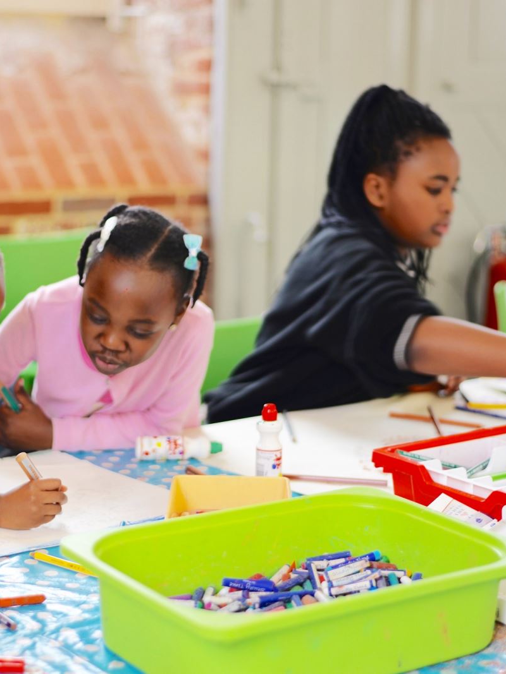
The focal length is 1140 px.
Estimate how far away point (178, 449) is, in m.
1.666
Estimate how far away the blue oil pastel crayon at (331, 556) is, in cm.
116.2
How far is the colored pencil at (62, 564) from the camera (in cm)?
124.7
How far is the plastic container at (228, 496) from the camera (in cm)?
133.5
